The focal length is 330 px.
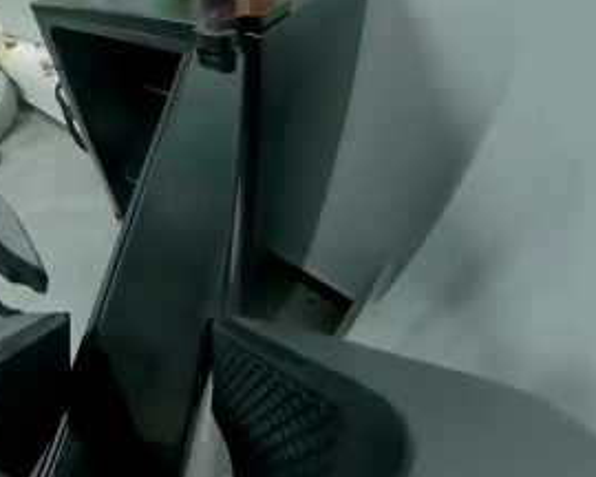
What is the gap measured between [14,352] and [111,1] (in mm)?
398

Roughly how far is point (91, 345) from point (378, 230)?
83.5 centimetres

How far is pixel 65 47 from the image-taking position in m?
0.352

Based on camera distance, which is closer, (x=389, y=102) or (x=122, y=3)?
(x=122, y=3)

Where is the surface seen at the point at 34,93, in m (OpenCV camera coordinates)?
(-1.571, -0.869, 1.471)

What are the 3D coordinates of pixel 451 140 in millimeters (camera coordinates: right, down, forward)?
(280, -158, 613)

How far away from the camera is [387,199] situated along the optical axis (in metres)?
0.796

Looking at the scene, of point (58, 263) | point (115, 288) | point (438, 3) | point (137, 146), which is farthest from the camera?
point (58, 263)

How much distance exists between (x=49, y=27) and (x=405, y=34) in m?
0.554

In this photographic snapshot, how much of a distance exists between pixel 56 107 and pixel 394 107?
69.77 inches

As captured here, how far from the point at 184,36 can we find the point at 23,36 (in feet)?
7.020

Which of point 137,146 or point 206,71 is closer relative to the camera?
point 206,71

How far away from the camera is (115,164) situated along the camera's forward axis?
58.6 centimetres

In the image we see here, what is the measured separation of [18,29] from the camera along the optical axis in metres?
1.274

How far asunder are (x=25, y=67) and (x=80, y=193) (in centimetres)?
95.4

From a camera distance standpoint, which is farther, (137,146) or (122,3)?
(137,146)

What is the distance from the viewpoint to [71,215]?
1.364 metres

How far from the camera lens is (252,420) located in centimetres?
8.9

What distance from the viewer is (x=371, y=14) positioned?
49.7cm

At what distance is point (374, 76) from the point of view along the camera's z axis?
1.920 feet

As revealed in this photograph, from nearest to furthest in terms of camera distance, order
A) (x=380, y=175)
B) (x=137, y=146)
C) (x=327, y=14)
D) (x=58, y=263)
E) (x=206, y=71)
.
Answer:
(x=206, y=71), (x=327, y=14), (x=137, y=146), (x=380, y=175), (x=58, y=263)

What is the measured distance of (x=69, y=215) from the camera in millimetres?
1361

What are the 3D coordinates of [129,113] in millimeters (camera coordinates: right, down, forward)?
(-305, -232, 541)
